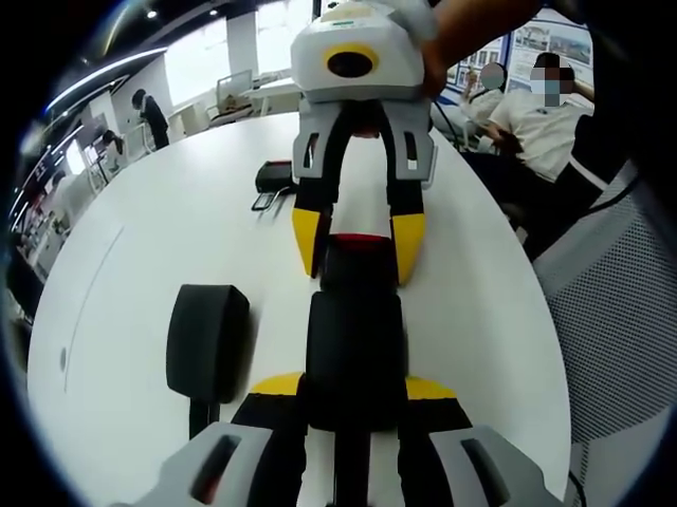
Q1. Say the depth of the spot at pixel <251, 344>.
A1. 13.5 cm

Q2. the spot at pixel <451, 233> further from lens than the spot at pixel <468, 169>
Reply YES or NO.
A2. NO

Q3. In the actual world, the spot at pixel <451, 233> is how far from the spot at pixel <468, 169>?
A3. 17.5 cm

Q4. What's the difference between how far the spot at pixel <345, 180> is and how far the spot at pixel <272, 257> is from the camera?
A4. 6.9 cm

Q5. Range to the spot at pixel <505, 365>?
A5. 12.2 cm

Q6. What depth does the camera see the spot at pixel <253, 102> at?
A6. 171.3 cm

Q7. Now find how far the spot at pixel <253, 102> is from the spot at pixel <505, 365>.
A7. 270.0 cm

Q8. Find the real distance, not the image one, between the spot at pixel <251, 344> and the spot at pixel <272, 257>.
A8. 7.6 cm

